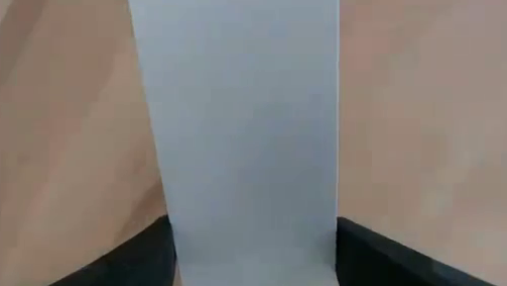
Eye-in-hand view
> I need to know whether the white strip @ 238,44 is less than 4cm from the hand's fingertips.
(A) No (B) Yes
A
